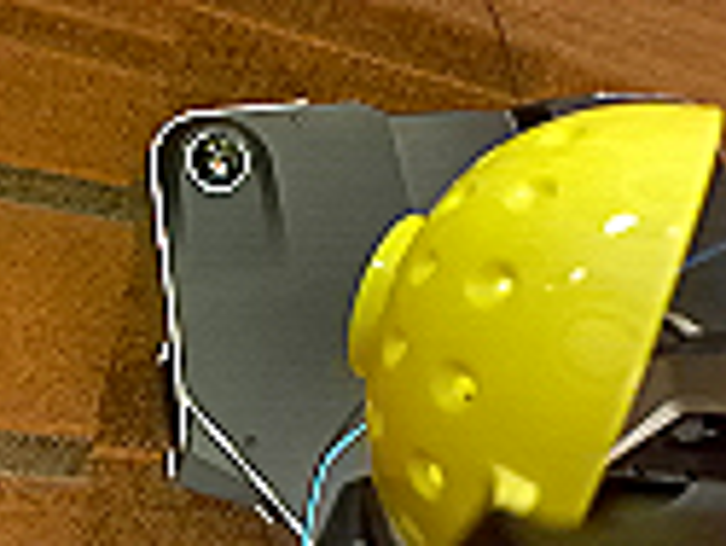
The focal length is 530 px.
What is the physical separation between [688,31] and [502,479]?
1320 mm

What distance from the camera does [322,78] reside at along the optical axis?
0.816 metres

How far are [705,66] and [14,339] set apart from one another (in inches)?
51.95

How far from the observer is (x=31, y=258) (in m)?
0.636

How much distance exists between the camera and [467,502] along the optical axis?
0.267ft

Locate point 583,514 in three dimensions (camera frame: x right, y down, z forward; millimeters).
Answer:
(31, 34, 77)

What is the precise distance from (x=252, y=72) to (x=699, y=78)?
90.2cm

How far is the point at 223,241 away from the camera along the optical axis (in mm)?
448

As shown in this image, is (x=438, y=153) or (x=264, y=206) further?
(x=438, y=153)

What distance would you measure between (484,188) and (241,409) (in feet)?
1.205

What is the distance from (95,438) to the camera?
63.2cm

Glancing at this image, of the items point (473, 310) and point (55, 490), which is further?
point (55, 490)

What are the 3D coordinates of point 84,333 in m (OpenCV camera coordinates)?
(-0.354, 0.077, 0.644)

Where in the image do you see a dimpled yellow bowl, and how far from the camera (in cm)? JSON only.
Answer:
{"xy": [537, 316], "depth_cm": 7.5}

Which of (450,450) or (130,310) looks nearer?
(450,450)

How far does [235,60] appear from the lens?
0.769m

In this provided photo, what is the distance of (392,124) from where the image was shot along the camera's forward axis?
1.842ft

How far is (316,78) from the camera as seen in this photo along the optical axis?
2.668 feet
